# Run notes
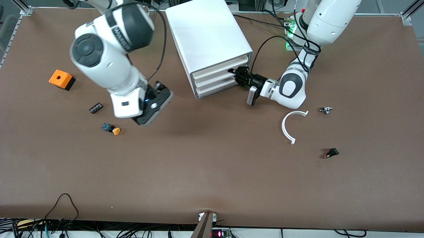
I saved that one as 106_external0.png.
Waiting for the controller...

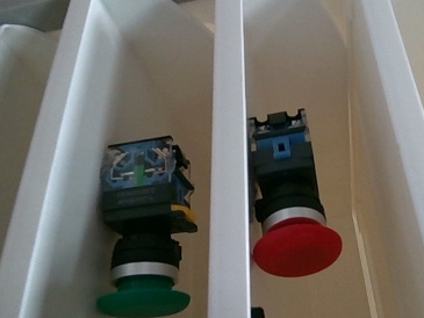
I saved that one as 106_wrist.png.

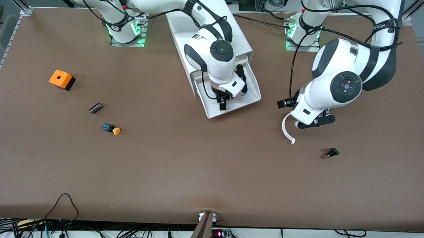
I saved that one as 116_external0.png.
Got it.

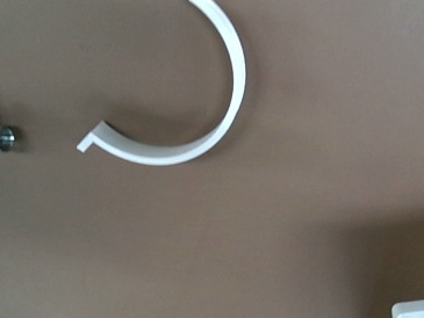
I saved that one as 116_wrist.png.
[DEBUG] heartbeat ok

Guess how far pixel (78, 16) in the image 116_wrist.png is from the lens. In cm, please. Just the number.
39.5
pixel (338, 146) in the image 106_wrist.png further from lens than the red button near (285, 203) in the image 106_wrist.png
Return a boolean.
true
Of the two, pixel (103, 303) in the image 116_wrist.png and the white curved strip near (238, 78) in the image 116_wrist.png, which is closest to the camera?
white curved strip near (238, 78) in the image 116_wrist.png
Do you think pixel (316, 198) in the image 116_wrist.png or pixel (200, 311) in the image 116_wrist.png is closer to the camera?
pixel (316, 198) in the image 116_wrist.png
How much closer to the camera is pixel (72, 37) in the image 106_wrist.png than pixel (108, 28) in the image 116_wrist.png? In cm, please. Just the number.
18.5
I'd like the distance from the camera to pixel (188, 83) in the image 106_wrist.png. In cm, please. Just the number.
28.2
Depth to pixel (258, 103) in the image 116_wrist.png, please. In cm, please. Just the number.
39.5
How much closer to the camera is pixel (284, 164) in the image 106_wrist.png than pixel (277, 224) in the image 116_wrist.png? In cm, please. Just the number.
23.9
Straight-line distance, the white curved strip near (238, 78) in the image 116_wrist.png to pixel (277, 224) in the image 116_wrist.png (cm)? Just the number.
15.2
